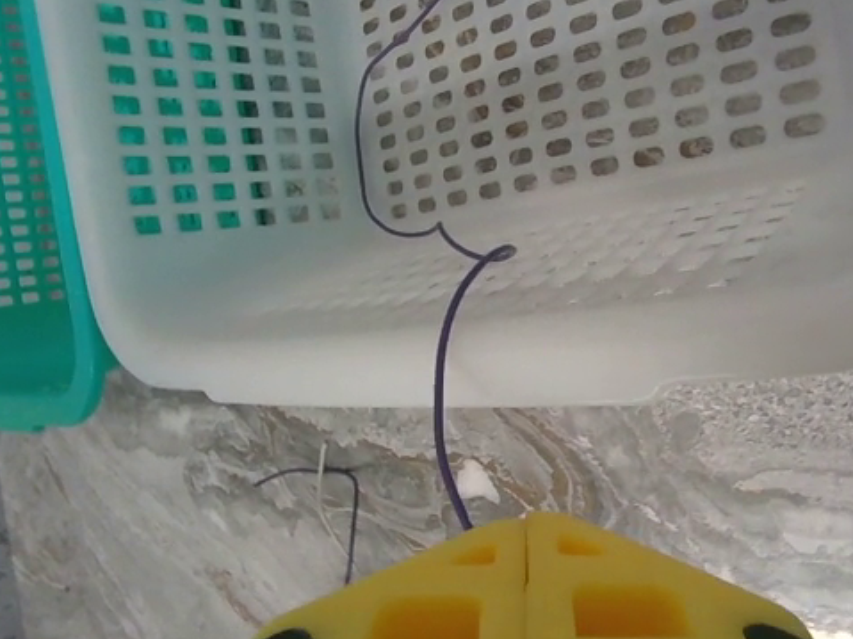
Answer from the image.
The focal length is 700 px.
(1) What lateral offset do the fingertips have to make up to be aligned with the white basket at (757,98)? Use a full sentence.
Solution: The lateral shift required before the jaws line up with the white basket is 6.9 cm to the right.
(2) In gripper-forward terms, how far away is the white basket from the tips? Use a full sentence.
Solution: Along the gripper's pointing direction, the white basket lies ahead of the fingertips by 13.4 cm.
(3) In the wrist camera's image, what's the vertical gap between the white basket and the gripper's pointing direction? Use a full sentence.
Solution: Viewed through the wrist-mounted camera, the white basket is displaced vertically from the gripper's boresight by 3.5 cm up.
